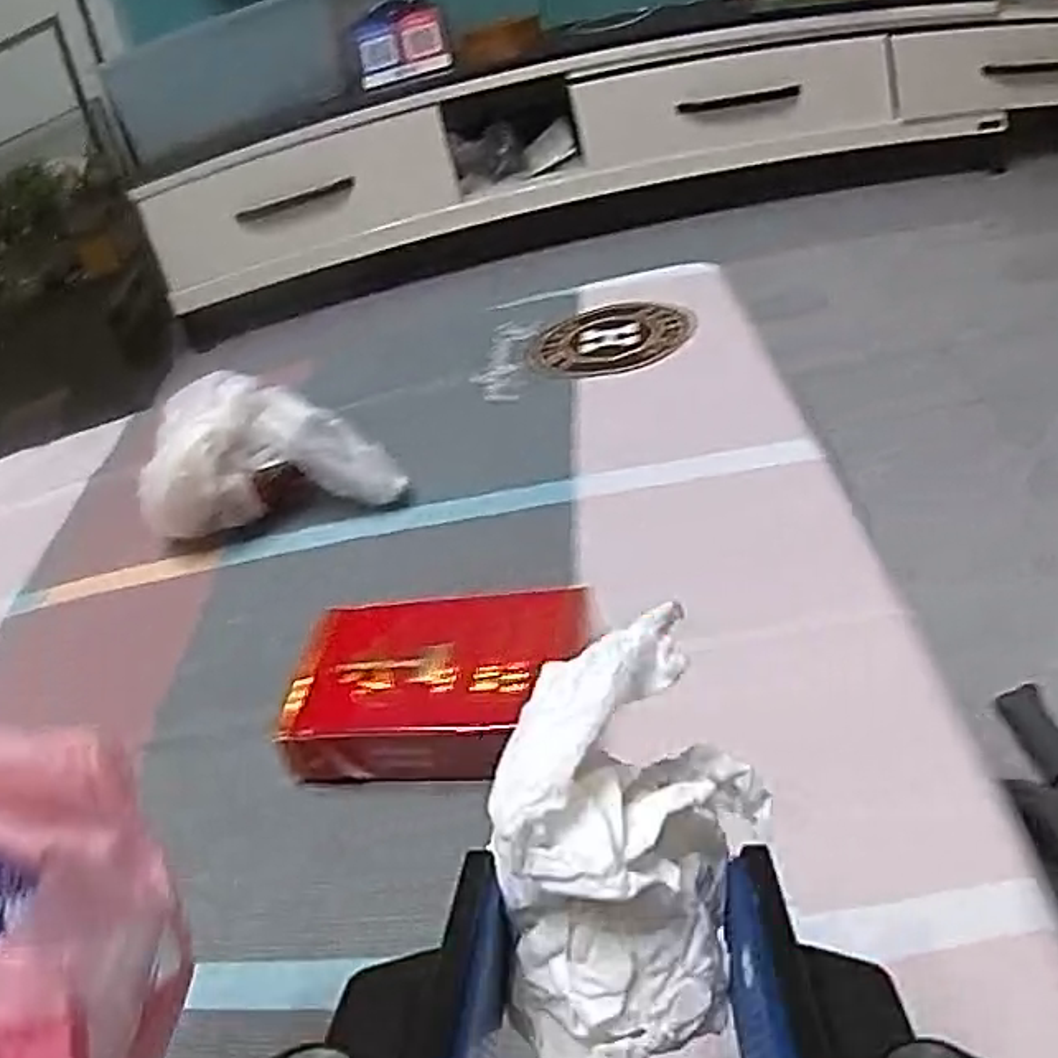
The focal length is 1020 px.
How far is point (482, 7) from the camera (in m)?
1.732
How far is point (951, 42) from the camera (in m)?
1.622
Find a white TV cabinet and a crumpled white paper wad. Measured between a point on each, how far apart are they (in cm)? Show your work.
White TV cabinet: at (643, 116), depth ≈ 166.7 cm
Crumpled white paper wad: at (627, 923), depth ≈ 10.9 cm
Difference in the image plane ≈ 95.0 cm
Depth difference = 166.7 - 10.9 = 155.8 cm
Straight-line distance = sqrt(difference in the image plane^2 + depth difference^2) = sqrt(95.0^2 + 155.8^2) = 182.5 cm
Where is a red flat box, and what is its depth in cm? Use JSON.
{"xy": [437, 684], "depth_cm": 28.4}
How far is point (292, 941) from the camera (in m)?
0.251
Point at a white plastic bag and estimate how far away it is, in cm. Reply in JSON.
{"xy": [248, 462], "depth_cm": 39.3}
